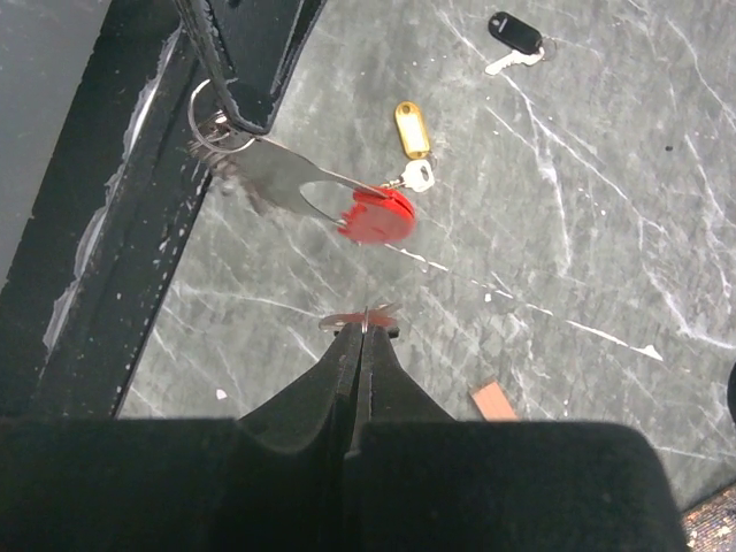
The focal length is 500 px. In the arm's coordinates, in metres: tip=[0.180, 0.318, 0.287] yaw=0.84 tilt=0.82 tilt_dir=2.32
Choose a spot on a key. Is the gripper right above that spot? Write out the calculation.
Key: at (514, 58)
Where the gripper would land: (348, 277)
Offset right in the image ≈ 0.143 m
Offset up in the image ≈ 0.187 m
Image right, in the arm's axes = (cos(yaw), sin(yaw)) = (cos(0.84), sin(0.84)) = (0.667, 0.745)
Image up, in the arm's axes = (-sin(yaw), cos(yaw)) = (-0.745, 0.667)
Move = offset right × image right + offset up × image up = 0.143 × (0.667, 0.745) + 0.187 × (-0.745, 0.667) = (-0.044, 0.231) m
New position = tip + move = (0.180, 0.318) + (-0.044, 0.231) = (0.136, 0.549) m
Length of the move = √((-0.044)² + 0.231²) = 0.235 m
Lined up (within 0.02 m)? 0.235 ≥ 0.02, so no
